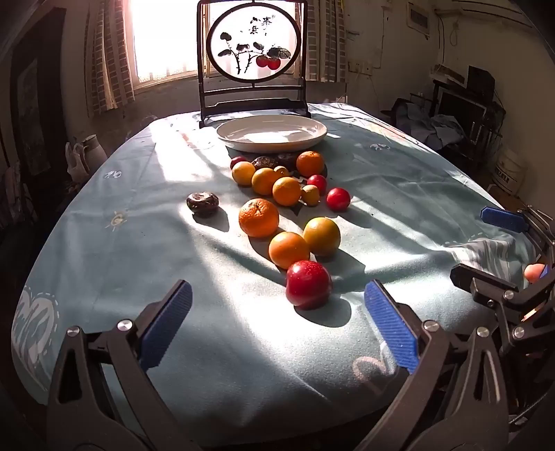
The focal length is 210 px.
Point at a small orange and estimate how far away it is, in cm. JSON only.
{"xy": [259, 215], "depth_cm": 21.9}
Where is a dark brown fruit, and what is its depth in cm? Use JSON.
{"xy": [203, 204], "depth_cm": 25.2}
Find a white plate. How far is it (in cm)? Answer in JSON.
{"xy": [264, 133], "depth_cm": 49.1}
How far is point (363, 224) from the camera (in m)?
0.247
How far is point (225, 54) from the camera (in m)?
0.520
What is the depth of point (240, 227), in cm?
22.7
